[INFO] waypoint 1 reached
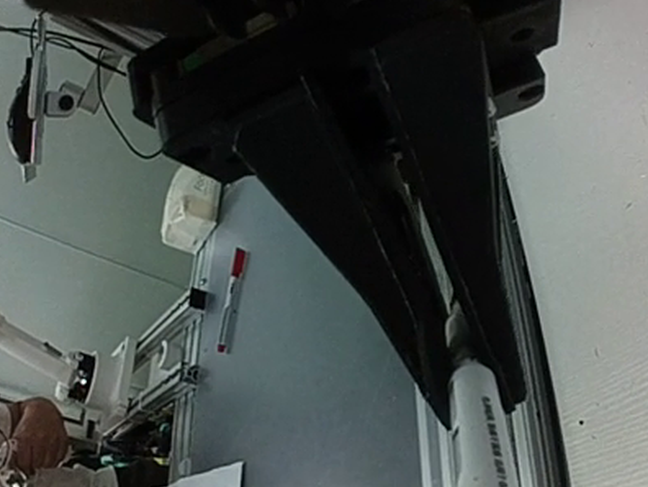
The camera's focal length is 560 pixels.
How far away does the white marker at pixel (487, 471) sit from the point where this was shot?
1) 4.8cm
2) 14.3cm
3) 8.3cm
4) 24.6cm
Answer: 3
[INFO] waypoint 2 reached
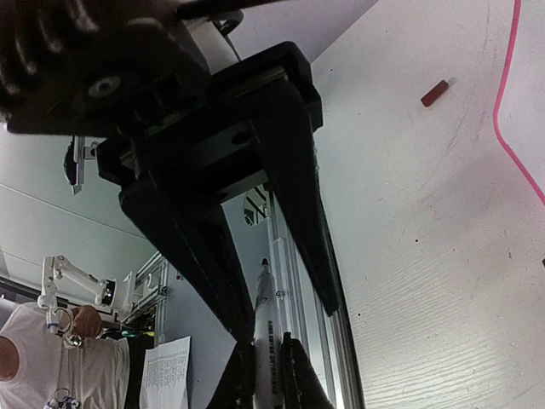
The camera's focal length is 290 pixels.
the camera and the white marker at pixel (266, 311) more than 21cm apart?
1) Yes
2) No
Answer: 2
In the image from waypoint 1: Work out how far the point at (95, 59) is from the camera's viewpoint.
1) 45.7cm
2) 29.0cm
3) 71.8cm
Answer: 3
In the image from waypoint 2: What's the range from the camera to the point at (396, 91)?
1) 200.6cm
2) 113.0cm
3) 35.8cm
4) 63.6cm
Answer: 3
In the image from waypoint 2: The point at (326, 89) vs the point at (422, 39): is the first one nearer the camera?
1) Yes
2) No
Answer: 2
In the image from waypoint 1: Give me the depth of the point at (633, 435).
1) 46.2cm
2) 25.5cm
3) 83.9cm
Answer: 2
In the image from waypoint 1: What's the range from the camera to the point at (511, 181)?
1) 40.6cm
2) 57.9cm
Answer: 1
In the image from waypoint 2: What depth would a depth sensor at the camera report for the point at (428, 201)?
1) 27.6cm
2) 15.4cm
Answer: 1
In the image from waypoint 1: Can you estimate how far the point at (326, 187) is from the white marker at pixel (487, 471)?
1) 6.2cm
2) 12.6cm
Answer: 1
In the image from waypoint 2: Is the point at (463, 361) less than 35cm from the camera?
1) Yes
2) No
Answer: 1
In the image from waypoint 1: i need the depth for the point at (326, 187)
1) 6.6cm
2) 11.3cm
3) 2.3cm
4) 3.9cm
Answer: 2
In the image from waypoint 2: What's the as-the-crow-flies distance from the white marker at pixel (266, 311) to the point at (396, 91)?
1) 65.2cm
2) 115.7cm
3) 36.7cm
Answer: 3
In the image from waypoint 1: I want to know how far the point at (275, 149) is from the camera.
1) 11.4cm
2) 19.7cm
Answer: 1
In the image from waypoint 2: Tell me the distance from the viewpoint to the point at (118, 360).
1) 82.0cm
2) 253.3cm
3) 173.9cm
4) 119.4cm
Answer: 1
